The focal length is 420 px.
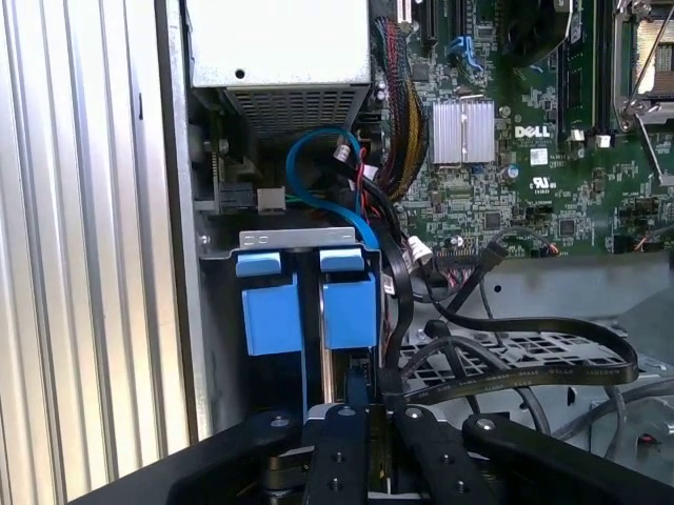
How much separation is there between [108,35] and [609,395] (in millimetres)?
387

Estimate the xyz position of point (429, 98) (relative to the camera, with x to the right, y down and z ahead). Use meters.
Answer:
(0.064, -0.111, 0.291)

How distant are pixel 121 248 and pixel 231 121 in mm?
178

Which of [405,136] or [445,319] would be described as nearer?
[405,136]

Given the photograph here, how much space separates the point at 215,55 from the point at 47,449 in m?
0.327

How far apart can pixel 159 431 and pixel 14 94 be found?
0.267m

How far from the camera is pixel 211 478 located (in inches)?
3.52

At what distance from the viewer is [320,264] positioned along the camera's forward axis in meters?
0.157

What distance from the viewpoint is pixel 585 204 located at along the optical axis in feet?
1.011

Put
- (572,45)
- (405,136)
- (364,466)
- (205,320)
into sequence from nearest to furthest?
(364,466) → (205,320) → (405,136) → (572,45)

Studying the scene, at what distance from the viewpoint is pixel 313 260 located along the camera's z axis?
16.6 cm

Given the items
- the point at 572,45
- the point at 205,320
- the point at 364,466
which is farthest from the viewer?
the point at 572,45

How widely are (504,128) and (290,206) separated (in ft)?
0.582

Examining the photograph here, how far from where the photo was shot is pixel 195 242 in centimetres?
14.4

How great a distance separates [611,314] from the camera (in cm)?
33.1

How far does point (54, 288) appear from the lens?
0.991ft

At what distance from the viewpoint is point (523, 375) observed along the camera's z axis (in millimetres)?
180

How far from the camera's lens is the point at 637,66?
298 mm

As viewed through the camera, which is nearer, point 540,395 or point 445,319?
point 540,395

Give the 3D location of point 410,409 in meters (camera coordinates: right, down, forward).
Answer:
(0.021, 0.044, 0.119)

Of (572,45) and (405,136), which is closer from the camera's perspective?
(405,136)

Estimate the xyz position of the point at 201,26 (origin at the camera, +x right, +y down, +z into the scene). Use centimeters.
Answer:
(-4.6, -7.8, 14.0)

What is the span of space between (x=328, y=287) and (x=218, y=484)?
0.082 m
